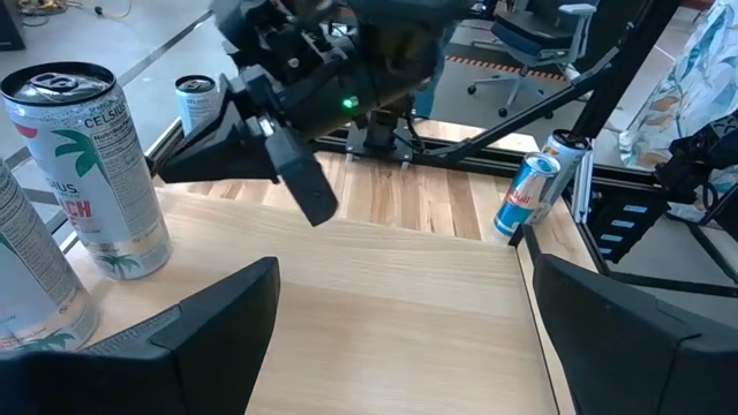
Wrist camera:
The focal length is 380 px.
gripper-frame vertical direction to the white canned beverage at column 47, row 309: down
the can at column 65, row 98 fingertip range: 0.22 m
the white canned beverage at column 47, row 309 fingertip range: 0.24 m
